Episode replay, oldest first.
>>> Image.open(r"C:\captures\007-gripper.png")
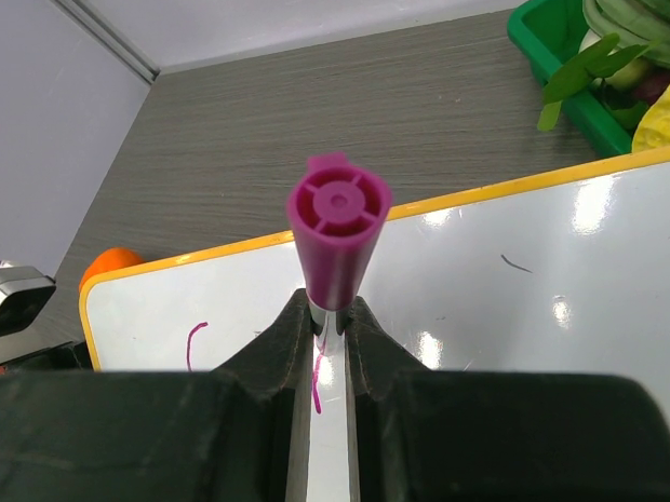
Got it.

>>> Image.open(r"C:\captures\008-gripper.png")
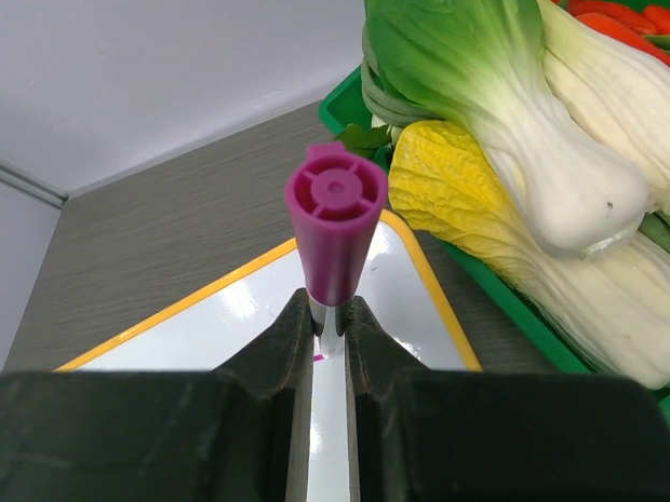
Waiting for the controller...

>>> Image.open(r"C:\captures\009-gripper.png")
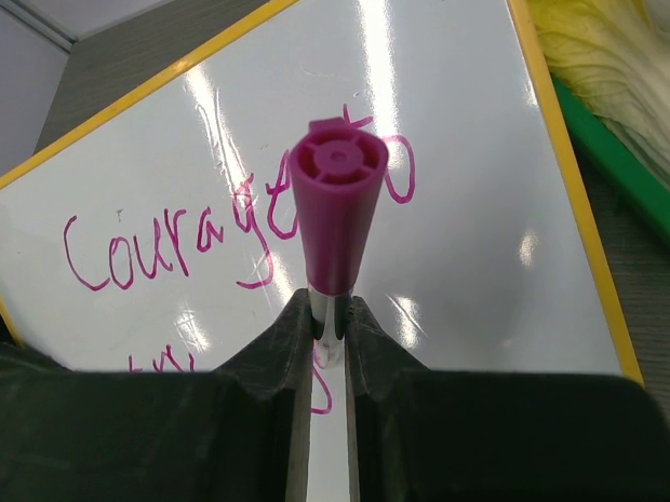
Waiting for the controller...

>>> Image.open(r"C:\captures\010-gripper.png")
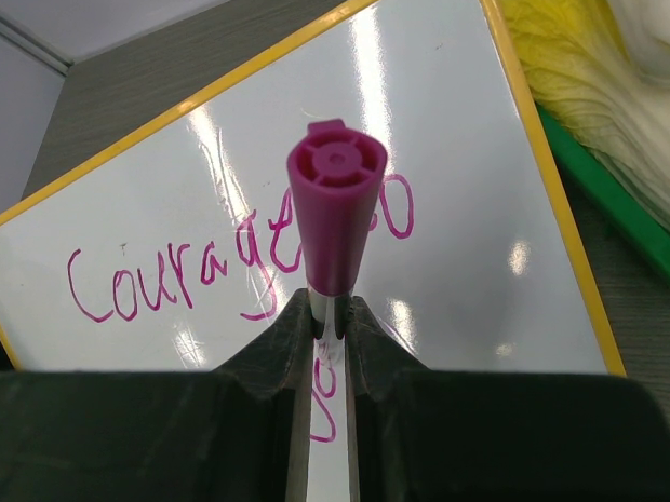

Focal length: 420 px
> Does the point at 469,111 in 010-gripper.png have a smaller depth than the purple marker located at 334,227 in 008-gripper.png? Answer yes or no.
no
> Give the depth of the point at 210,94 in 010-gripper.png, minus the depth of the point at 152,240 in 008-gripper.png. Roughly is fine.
-0.39 meters
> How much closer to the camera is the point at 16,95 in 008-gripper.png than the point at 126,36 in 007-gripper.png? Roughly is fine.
0.11 meters
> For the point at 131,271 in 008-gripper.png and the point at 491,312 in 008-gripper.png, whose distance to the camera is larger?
the point at 131,271 in 008-gripper.png
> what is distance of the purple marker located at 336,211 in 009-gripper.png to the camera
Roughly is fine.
0.06 meters
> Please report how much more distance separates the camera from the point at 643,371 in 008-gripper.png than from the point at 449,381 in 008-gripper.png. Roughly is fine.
0.18 meters
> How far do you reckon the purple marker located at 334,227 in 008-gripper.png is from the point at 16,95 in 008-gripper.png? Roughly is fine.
0.73 meters
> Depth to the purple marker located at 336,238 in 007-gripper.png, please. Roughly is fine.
0.06 meters
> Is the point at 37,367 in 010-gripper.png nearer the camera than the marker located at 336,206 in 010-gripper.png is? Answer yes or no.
no
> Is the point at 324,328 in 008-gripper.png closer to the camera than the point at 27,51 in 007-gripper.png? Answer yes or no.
yes
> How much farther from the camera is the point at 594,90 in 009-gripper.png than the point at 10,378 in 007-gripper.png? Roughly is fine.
0.18 meters
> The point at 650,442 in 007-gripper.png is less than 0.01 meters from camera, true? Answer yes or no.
no
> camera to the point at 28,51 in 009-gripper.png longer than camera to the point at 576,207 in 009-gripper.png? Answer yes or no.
yes
